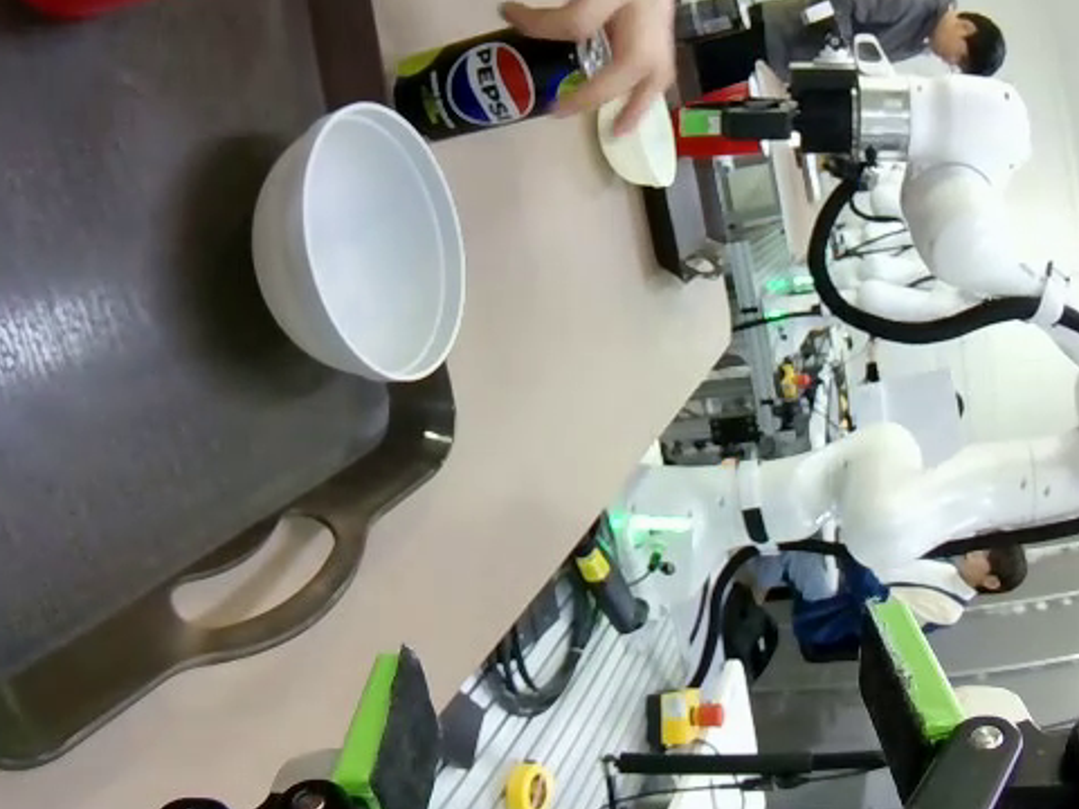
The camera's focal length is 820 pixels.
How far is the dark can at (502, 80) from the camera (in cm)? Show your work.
Real size ≈ 4.8 cm
Opposite edges: (491, 35), (513, 122)
Size in the image = √((513 − 491)² + (122 − 35)²) = 90 px
Depth = focal length × real size / size in the image = 820 × 4.8 / 90 = 43.7 cm
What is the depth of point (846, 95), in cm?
64.1
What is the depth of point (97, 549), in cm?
23.1
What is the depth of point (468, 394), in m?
0.484
